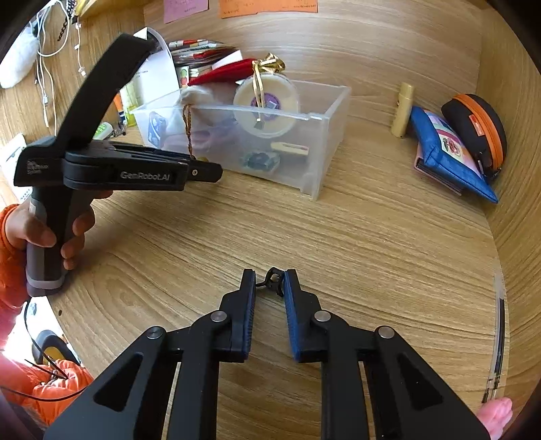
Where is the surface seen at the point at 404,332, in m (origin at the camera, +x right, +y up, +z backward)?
(0.090, -0.072, -0.102)

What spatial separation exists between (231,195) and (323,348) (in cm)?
15.7

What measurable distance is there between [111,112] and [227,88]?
16.65 inches

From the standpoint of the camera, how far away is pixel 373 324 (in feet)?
0.359

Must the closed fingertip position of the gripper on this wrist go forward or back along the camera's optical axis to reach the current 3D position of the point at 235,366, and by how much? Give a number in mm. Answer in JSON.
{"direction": "back", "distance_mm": 32}

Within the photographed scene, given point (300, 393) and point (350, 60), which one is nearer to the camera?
point (300, 393)

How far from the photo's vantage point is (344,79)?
0.301 m

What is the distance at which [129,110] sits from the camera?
34.5 centimetres

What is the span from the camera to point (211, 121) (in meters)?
0.172

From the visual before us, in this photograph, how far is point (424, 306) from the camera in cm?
11.1

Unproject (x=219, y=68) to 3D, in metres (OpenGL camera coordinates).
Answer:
(-0.046, 0.149, -0.156)

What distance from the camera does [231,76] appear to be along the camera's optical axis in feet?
0.527

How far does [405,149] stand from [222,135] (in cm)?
27.8

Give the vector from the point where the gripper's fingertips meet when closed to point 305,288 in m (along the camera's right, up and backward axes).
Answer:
(0.023, -0.005, 0.000)

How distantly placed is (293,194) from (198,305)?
0.125 meters

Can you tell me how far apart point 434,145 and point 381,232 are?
13.4cm

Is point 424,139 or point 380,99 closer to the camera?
point 424,139

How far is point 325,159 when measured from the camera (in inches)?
6.34

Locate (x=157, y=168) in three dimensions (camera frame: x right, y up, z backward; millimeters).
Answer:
(-68, 34, -112)

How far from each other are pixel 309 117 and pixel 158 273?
0.515ft

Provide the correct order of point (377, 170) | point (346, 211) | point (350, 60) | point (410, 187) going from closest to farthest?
1. point (346, 211)
2. point (410, 187)
3. point (377, 170)
4. point (350, 60)

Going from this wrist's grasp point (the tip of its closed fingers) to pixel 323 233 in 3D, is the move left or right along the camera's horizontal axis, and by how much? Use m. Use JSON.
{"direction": "right", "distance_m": 0.042}

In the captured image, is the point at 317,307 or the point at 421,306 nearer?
the point at 317,307

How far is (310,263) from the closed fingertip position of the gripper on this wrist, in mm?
32

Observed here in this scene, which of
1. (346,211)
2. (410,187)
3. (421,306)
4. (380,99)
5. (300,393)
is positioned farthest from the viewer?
(380,99)

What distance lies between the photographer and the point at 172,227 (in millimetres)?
167

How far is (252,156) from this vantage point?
18.5 centimetres
